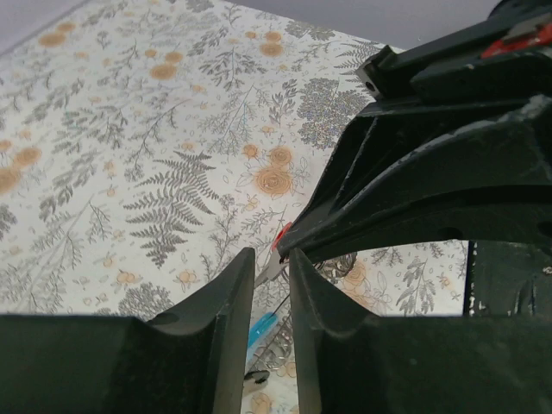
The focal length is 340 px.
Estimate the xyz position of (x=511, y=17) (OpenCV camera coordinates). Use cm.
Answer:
(6.3, -5.2, 9.0)

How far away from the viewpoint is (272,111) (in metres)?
0.47

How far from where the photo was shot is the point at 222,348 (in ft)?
0.21

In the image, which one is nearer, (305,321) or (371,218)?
(305,321)

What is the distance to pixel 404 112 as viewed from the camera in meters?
0.13

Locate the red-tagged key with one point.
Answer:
[281,234]

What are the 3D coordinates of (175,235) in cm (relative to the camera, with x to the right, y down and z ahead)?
(-10.9, 2.5, 35.7)

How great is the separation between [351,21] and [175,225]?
1.683 ft

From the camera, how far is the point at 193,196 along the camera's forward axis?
0.39m

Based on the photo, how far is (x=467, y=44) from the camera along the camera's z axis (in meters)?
0.10

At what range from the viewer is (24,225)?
350 millimetres

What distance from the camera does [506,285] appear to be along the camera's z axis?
348 millimetres

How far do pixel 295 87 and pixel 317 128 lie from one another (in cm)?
9.0

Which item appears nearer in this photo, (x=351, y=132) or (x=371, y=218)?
(x=371, y=218)

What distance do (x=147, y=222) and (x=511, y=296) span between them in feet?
1.28

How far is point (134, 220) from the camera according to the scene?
1.192ft

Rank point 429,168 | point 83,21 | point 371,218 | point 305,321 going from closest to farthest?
point 305,321 < point 429,168 < point 371,218 < point 83,21

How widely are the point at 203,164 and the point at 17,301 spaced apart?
0.761ft
